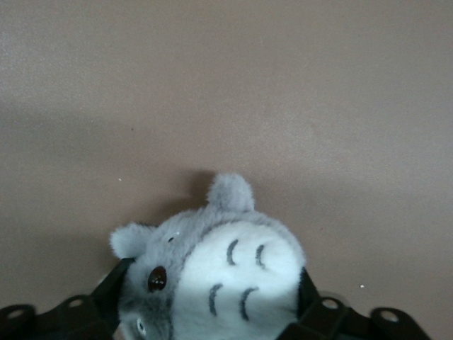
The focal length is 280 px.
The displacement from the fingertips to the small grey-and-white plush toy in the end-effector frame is 0.5 cm to the right, 2.6 cm up and 5.0 cm back.
